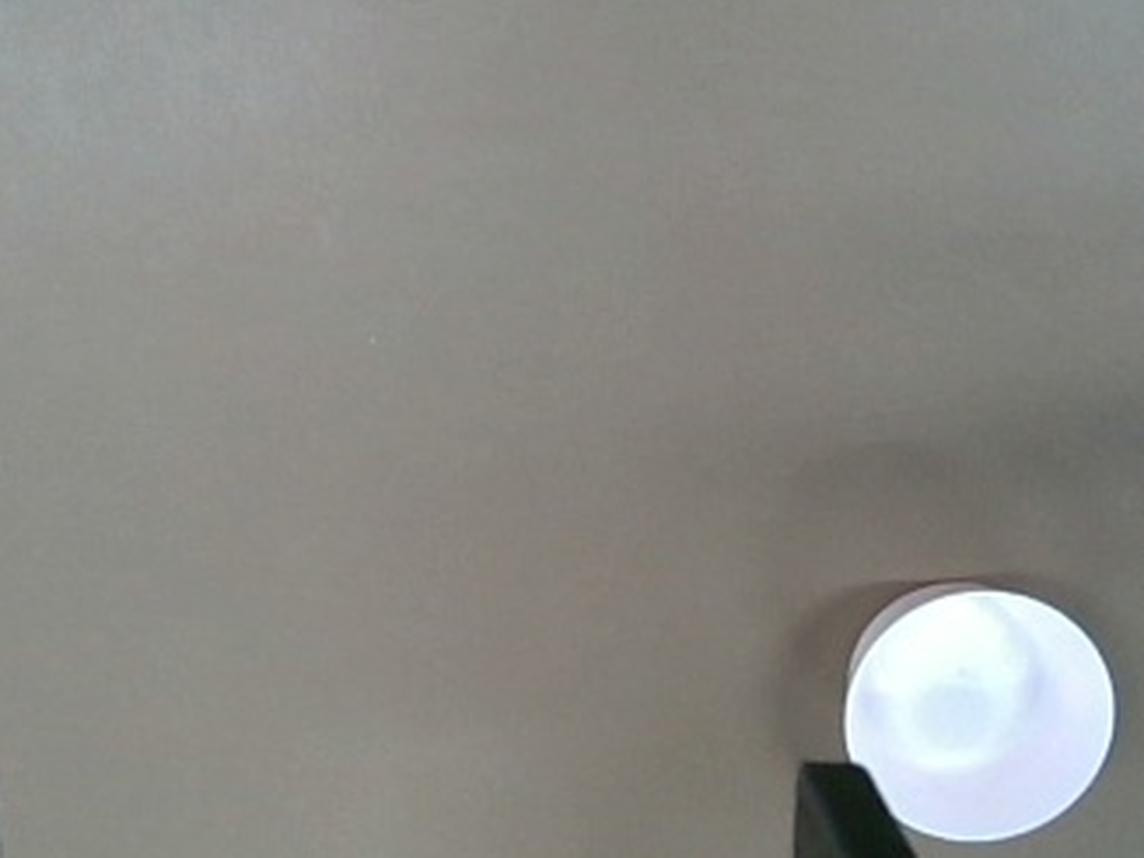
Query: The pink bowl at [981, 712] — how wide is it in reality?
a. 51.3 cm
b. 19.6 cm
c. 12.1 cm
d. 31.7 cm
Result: c
